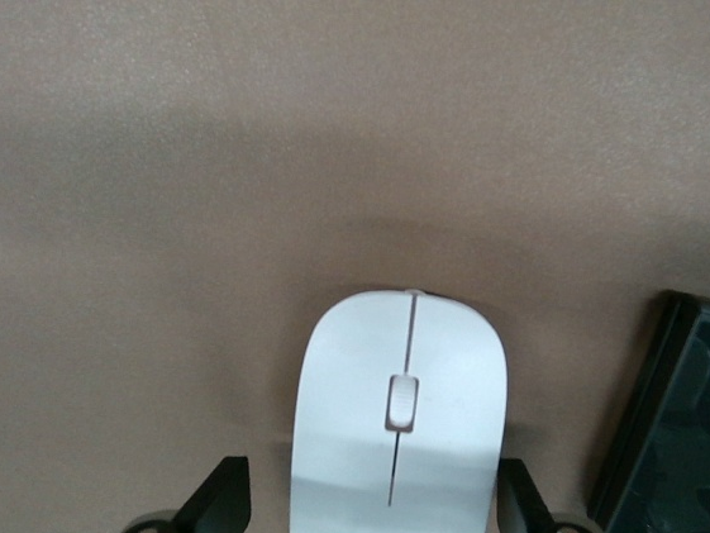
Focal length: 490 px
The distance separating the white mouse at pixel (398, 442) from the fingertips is 1.8 inches.
